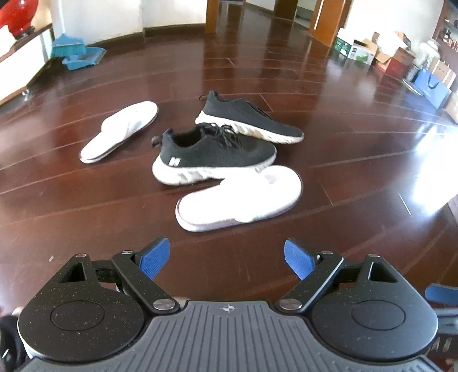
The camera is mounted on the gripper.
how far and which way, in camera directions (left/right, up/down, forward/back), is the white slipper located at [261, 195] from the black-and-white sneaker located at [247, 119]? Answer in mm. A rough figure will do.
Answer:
right by 22 millimeters / down by 183 millimeters / back by 64 millimeters
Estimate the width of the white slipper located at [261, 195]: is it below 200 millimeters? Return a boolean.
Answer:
true
